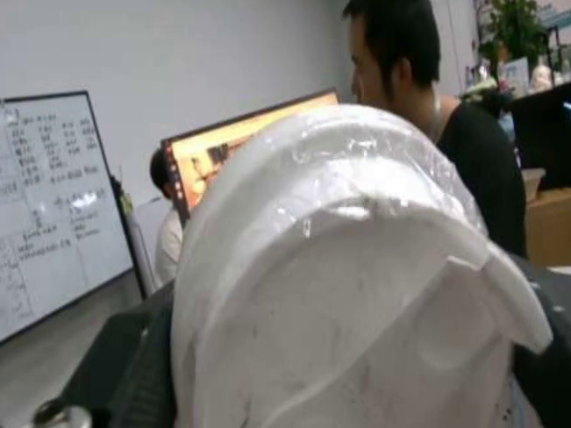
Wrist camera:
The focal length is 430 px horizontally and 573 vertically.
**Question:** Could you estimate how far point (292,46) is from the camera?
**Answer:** Around 16.7 ft.

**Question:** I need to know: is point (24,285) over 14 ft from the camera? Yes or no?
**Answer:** No.

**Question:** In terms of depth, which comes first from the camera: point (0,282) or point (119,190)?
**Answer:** Point (0,282).

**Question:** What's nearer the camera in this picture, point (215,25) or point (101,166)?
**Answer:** Point (101,166).

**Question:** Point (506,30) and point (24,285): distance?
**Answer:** Around 13.4 ft.

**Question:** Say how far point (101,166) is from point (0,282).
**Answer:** Around 2.6 ft.

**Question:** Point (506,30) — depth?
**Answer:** Around 12.8 ft.

